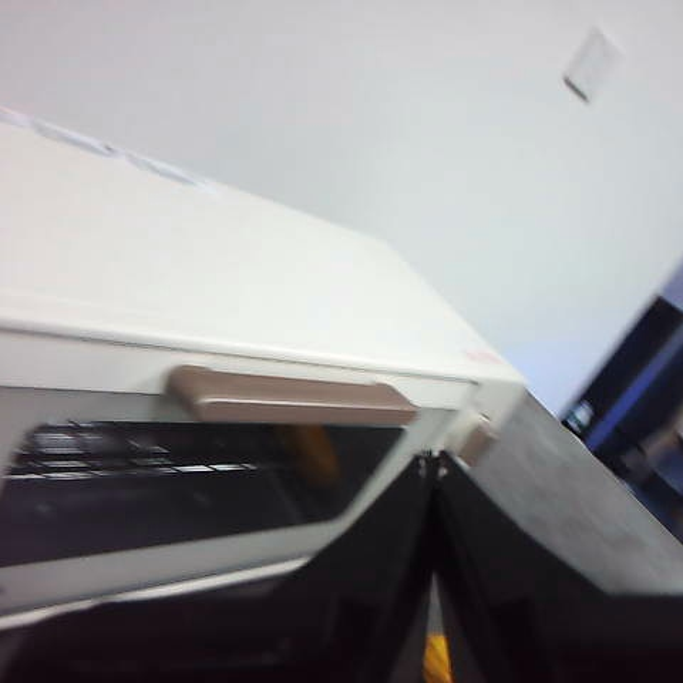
Prompt: Tell me the along-axis distance from the gripper's tips to the oven at [224, 312]. (Unit: mm)
Response: ~176 millimeters

Prompt: Left or right: which way must the jaws travel to line up with the oven at [224, 312]?
Response: left

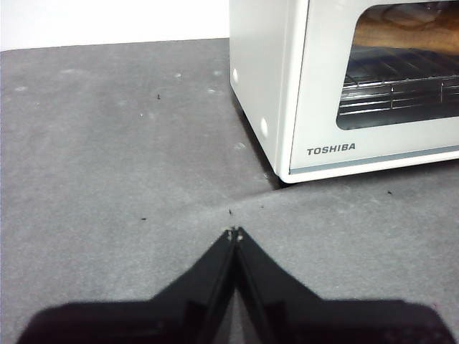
Prompt: Tell me the along-axis distance from the gripper's tips to the oven at [287, 86]. (Unit: mm)
Response: ~122 millimeters

Prompt: Left or right: which way must the jaws travel to line up with the oven at [287, 86]?
Response: right

